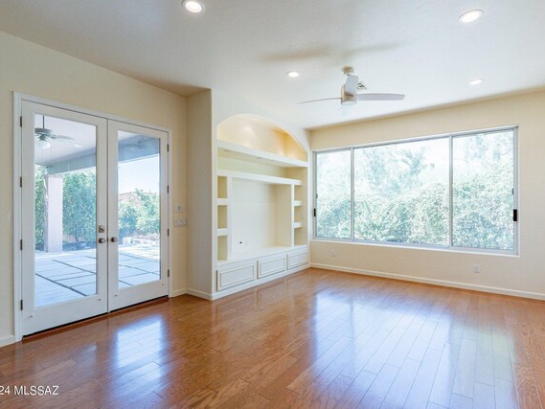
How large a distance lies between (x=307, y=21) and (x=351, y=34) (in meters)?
0.48

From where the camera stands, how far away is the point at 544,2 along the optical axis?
86.2 inches

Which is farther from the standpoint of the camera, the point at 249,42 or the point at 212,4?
the point at 249,42

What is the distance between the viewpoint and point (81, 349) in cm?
273

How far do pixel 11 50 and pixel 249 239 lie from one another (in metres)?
4.05

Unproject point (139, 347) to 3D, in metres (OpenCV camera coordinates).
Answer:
(-1.28, 1.38, 2.76)

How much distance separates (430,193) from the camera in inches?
193

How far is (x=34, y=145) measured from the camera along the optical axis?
303cm

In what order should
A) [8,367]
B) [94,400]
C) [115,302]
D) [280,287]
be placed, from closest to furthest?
[94,400]
[8,367]
[115,302]
[280,287]

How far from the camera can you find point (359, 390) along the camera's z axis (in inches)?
81.1

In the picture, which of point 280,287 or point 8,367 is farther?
point 280,287

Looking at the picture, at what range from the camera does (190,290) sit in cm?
440

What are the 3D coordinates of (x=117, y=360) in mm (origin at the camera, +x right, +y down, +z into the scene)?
(-1366, 1379, 2526)

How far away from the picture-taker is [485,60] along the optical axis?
312 centimetres

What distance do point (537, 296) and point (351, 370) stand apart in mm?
3560

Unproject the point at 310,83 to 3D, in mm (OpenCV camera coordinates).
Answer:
(533, -1661, 3848)

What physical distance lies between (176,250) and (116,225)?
96 cm

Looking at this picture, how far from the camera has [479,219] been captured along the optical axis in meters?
4.45

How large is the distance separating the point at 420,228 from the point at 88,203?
16.9ft

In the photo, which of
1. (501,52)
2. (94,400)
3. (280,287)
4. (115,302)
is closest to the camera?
(94,400)

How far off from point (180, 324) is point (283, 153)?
4.11 m

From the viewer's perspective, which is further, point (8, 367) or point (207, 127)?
point (207, 127)

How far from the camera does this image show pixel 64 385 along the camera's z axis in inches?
86.0
